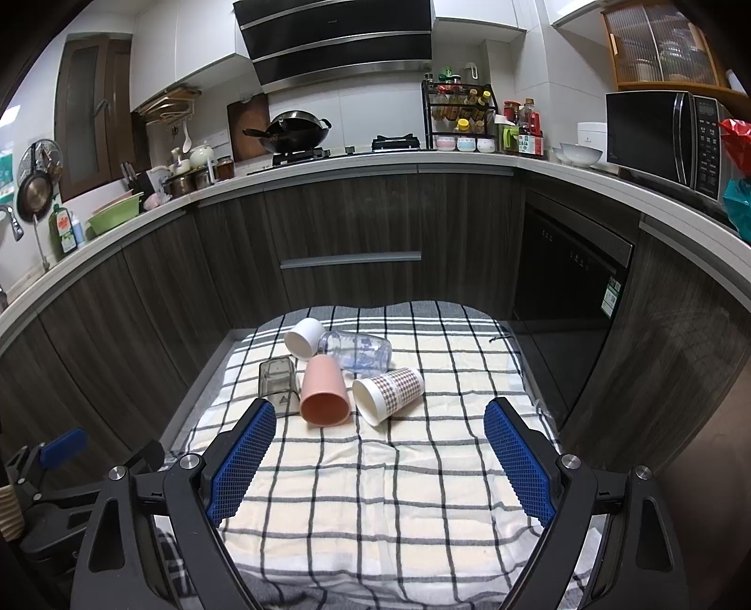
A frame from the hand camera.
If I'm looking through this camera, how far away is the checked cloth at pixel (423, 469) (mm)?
approximately 344 mm

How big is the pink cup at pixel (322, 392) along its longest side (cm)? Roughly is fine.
approximately 12 cm

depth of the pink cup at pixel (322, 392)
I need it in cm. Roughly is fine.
approximately 38 cm

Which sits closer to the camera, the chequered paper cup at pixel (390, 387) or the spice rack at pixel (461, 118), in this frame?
the chequered paper cup

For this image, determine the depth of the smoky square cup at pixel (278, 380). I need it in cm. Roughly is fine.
approximately 50 cm

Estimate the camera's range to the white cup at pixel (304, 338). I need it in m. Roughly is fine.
approximately 0.52 m

